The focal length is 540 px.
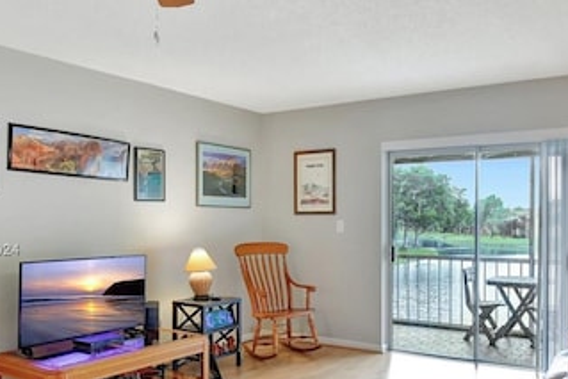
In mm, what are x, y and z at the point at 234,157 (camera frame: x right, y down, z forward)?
(-481, -311, 5793)

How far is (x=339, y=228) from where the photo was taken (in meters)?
5.53

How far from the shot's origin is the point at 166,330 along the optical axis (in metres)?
4.56

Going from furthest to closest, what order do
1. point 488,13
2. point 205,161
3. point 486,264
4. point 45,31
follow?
point 205,161 → point 486,264 → point 45,31 → point 488,13

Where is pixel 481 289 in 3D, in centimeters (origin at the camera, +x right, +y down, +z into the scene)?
(178, 89, 459)

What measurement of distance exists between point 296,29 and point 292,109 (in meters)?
2.43

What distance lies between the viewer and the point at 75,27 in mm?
3658

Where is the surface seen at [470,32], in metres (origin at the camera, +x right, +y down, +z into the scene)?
(1.19, -0.98, 3.40)

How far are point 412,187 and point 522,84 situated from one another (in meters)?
1.35

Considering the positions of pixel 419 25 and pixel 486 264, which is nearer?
pixel 419 25

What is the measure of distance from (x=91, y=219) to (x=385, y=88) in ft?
8.85

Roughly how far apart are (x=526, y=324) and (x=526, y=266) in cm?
56

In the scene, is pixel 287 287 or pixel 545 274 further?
pixel 287 287

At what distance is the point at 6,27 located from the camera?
3725mm

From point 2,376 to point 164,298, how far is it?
149 cm

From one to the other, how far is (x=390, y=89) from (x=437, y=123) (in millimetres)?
526

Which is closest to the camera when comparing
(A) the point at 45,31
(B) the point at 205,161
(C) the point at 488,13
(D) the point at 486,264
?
(C) the point at 488,13

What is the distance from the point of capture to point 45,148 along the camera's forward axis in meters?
4.29

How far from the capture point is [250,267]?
5381mm

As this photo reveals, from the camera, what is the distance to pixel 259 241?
19.9 feet

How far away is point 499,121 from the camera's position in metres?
4.54

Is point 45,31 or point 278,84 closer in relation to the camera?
point 45,31

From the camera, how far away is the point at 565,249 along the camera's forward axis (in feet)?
13.5
